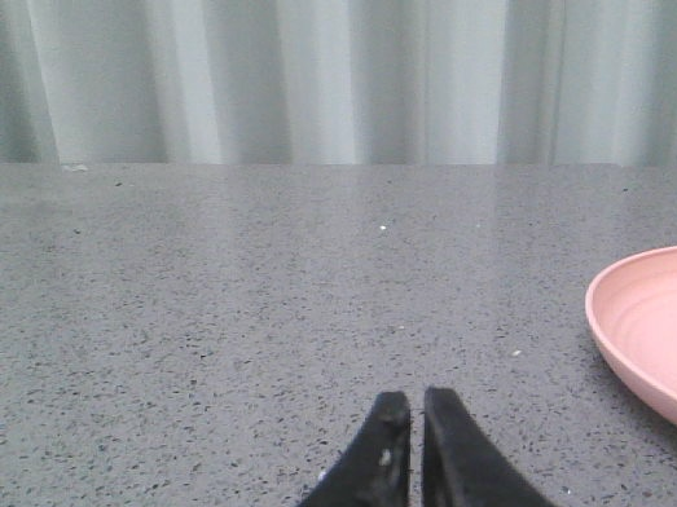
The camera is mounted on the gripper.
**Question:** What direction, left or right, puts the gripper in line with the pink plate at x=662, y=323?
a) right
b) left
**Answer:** a) right

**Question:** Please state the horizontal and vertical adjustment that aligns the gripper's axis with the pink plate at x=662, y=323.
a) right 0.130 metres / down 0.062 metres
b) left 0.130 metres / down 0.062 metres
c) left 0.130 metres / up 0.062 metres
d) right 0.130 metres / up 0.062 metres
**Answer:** a) right 0.130 metres / down 0.062 metres

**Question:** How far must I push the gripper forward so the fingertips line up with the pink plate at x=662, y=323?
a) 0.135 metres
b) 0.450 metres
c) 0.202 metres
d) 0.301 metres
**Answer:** c) 0.202 metres

